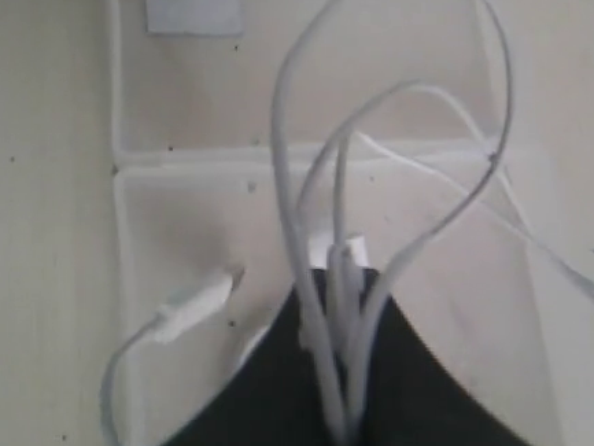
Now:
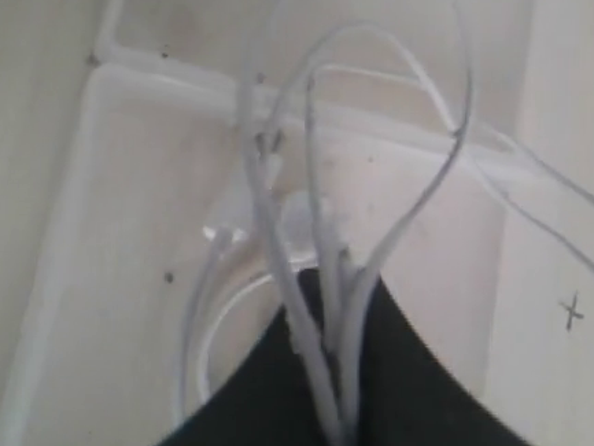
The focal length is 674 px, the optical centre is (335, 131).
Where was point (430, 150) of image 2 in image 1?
[420, 155]
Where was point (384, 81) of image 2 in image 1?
[360, 111]
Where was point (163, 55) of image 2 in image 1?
[170, 149]
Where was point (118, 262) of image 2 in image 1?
[179, 324]
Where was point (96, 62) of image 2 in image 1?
[116, 170]
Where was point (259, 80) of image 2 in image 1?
[255, 143]
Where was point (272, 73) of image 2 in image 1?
[261, 134]
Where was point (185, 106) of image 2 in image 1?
[197, 183]
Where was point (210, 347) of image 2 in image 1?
hidden
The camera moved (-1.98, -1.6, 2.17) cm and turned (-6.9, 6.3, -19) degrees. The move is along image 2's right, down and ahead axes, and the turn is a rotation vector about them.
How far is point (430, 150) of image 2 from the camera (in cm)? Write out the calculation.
Match in image 1: (420, 155)
Lens distortion: small
With the camera's turn undone = (420, 155) rotated by (6.9, -6.3, 19) degrees = (348, 89)
Shift in x = 348 - 430 = -82 px
Pixels from centre = 348 - 335 = 13 px
Depth = (focal length * move right - pixels from centre * move ahead) / shift = (674 * (-1.98) - 13 * 2.17) / (-82) = (-1334.52 - 28.21) / (-82) = -1362.73 / (-82) = 16.6 cm
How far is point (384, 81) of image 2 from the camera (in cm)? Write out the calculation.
Match in image 1: (360, 111)
Lens distortion: small
With the camera's turn undone = (360, 111) rotated by (6.9, -6.3, 19) degrees = (306, 28)
Shift in x = 306 - 384 = -78 px
Pixels from centre = 306 - 335 = -29 px
Depth = (focal length * move right - pixels from centre * move ahead) / shift = (674 * (-1.98) - (-29) * 2.17) / (-78) = (-1334.52 - (-62.93)) / (-78) = -1271.59 / (-78) = 16.3 cm
